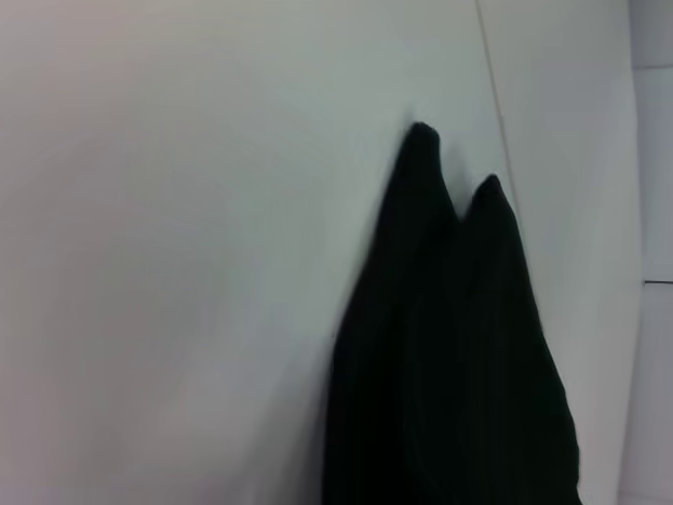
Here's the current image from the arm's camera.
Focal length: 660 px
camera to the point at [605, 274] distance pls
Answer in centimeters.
73.1 centimeters
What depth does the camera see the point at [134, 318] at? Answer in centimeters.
13.4 centimeters
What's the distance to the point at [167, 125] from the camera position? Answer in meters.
0.141 meters
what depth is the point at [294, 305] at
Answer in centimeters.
18.8 centimeters
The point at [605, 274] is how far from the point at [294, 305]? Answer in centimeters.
62.4 centimeters
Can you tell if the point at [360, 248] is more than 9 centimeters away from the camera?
Yes
